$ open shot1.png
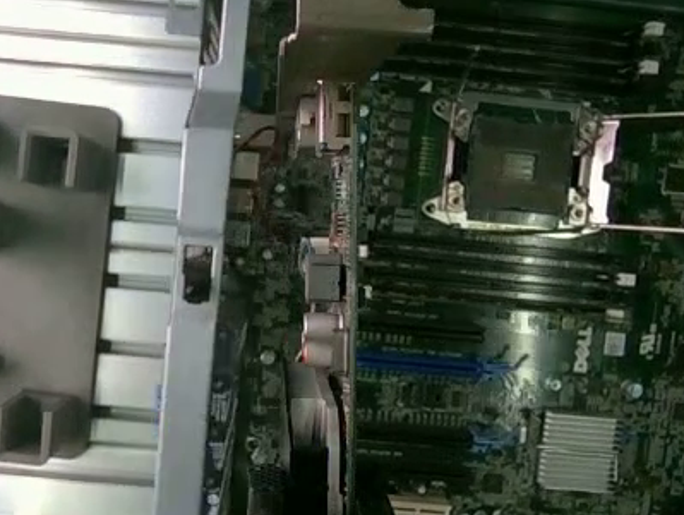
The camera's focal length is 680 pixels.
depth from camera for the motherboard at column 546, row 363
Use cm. 39.4cm
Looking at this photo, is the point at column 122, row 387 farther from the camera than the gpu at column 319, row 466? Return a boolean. true
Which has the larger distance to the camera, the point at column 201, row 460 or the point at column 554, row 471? the point at column 554, row 471
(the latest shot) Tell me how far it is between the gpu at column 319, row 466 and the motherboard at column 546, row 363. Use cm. 28.3cm
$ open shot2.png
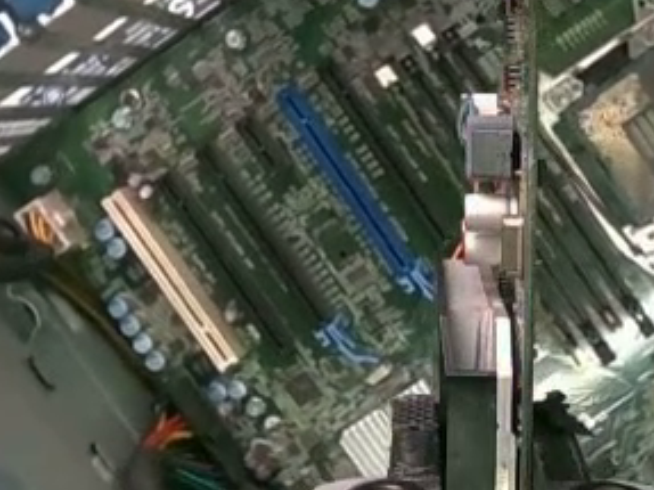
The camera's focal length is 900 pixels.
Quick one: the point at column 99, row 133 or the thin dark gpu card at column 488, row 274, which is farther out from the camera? the point at column 99, row 133
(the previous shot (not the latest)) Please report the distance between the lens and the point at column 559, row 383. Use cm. 39.3cm
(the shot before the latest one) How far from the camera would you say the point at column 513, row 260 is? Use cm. 38.9cm
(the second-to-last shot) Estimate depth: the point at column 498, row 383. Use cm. 39.2cm
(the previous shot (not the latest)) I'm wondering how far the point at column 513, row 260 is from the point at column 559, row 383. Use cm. 7.6cm
